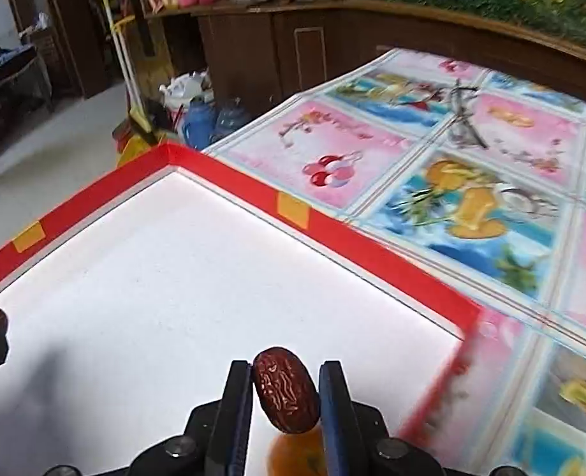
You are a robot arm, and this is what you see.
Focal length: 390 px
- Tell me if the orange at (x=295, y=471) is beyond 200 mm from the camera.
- No.
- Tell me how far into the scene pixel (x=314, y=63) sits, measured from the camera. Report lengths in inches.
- 51.2 in.
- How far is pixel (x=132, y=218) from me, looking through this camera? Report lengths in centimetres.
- 26.3 cm.
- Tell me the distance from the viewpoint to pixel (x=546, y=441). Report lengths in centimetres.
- 13.5 cm.
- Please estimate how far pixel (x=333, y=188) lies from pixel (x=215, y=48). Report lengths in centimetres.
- 138.9 cm.
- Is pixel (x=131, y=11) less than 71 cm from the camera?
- No.
